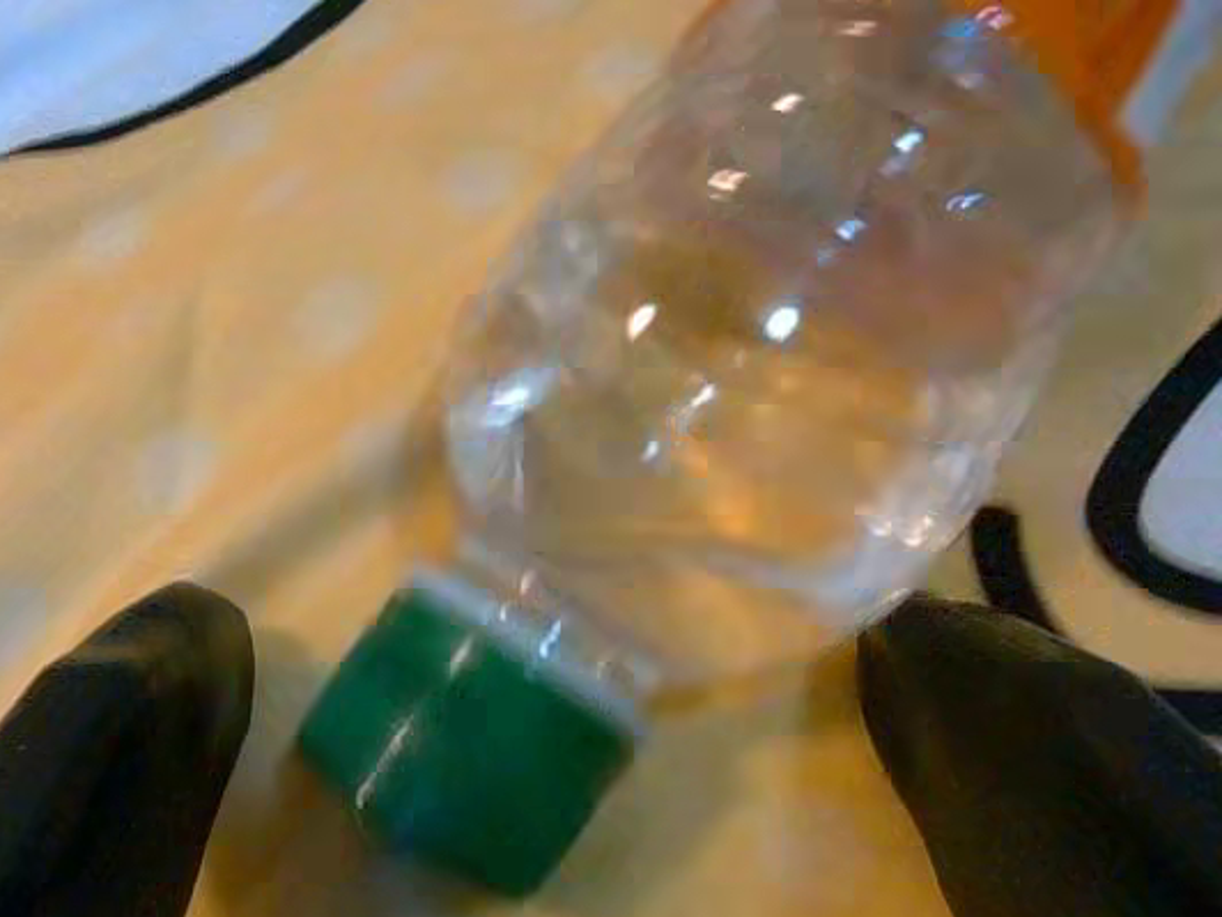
For a 6.3 centimetres opening, is the green cap @ (467, 741) narrow enough?
=> yes
